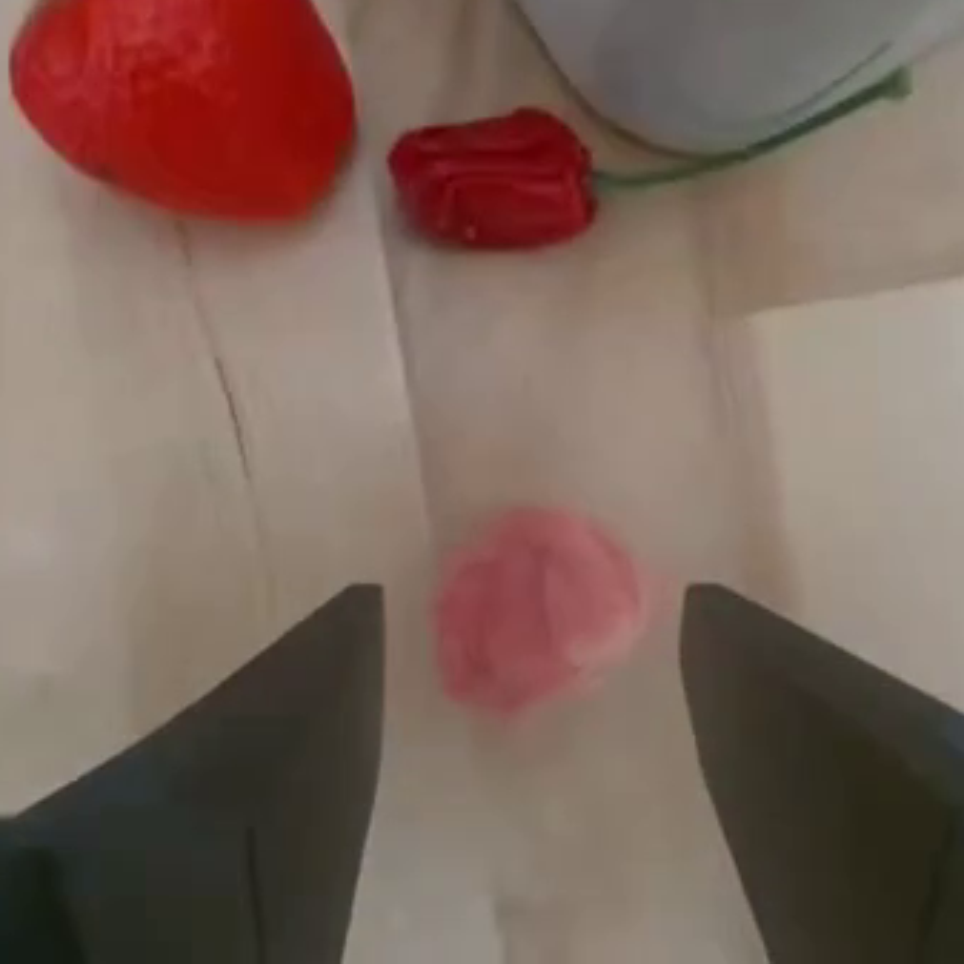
If this photo were mirrored left-to-right, would the dark red pepper at (490, 178) then appear to the left of the red strawberry at (184, 64)?
yes
To crop this photo so the red strawberry at (184, 64) stays in but the dark red pepper at (490, 178) is cut off, which side should I trim from, left or right?
right
